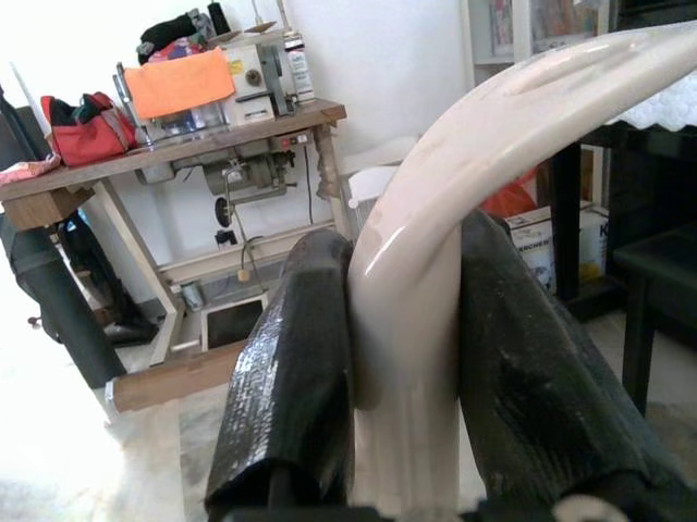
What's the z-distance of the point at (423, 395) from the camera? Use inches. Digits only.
3.0
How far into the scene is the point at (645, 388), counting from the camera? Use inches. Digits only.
34.0
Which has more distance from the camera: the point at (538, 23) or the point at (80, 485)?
point at (538, 23)
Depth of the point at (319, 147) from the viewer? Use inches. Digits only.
55.6
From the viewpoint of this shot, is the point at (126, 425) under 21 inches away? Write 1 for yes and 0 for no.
0
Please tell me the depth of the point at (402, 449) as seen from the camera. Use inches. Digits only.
3.3
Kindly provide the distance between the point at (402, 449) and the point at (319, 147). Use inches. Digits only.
54.5
